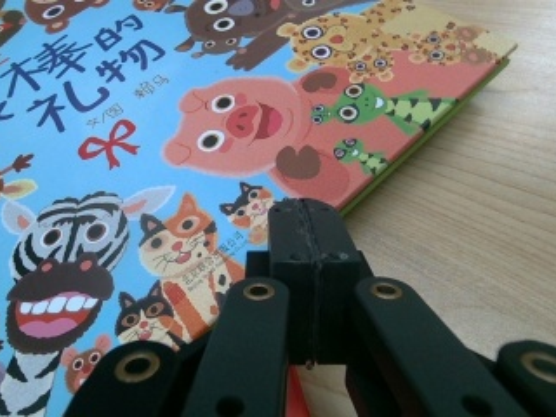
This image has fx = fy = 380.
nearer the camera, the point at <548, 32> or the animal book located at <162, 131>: the animal book located at <162, 131>
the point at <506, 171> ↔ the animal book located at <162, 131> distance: 13 centimetres
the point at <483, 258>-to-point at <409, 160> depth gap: 2 centimetres
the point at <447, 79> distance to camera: 14 centimetres
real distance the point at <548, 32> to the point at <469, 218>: 11 centimetres
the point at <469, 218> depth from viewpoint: 13 centimetres
